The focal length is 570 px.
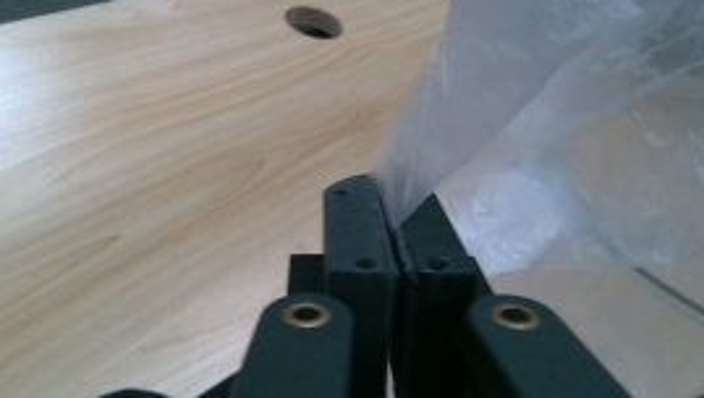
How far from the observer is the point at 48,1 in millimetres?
1450

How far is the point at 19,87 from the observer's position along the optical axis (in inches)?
12.61

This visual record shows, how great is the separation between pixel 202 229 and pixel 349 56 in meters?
0.212

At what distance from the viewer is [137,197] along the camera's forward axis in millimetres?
291

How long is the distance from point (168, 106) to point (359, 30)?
198 millimetres

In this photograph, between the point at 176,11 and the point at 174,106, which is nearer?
the point at 174,106

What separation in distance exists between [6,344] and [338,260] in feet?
0.664

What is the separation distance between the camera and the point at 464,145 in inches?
3.85

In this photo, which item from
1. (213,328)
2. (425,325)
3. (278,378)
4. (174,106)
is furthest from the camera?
(174,106)

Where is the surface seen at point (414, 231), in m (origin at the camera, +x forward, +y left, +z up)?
(0.093, -0.010, -0.005)

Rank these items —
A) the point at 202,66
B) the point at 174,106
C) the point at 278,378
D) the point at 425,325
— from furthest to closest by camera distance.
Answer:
the point at 202,66 > the point at 174,106 > the point at 425,325 > the point at 278,378

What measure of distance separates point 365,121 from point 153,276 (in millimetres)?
187

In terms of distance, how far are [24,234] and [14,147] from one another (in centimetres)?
6.0

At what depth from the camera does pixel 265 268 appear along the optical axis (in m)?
0.284

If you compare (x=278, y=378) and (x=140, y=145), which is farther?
(x=140, y=145)

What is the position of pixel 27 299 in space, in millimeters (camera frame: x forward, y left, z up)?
(238, 140, -43)

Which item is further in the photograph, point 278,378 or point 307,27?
point 307,27

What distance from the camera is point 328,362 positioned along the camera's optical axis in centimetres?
6.3

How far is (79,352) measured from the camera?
0.230 metres

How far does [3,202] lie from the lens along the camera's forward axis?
0.266 meters

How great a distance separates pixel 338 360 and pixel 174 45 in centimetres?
37.1

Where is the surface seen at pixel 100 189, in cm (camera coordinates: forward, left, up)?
(28.8, 13.0, 0.5)

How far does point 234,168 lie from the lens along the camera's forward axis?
1.068 feet
